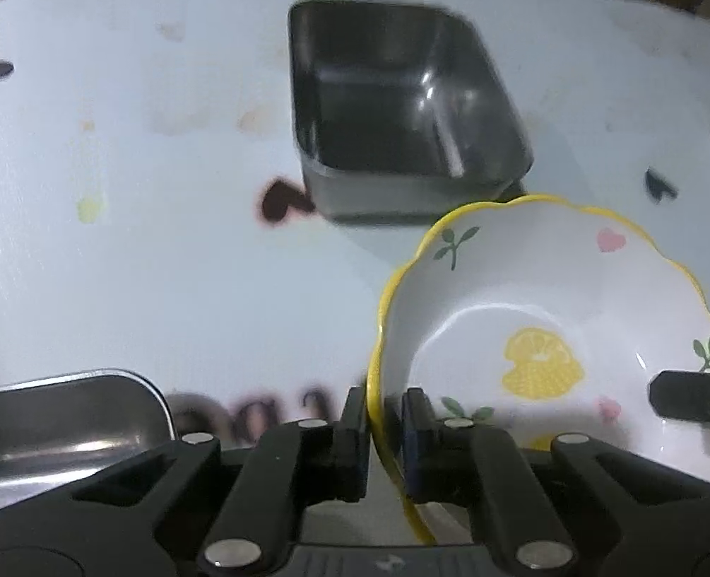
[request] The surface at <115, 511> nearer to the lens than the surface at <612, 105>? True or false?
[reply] true
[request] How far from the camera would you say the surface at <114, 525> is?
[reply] 6.2 centimetres
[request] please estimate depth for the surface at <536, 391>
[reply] 19.3 centimetres
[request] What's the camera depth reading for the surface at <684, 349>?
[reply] 18.4 centimetres
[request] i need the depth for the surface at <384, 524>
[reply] 17.3 centimetres
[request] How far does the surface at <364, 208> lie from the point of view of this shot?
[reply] 22.2 centimetres
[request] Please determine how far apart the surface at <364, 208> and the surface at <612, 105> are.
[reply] 21.9 centimetres
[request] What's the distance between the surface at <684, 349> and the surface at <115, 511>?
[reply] 20.6 centimetres
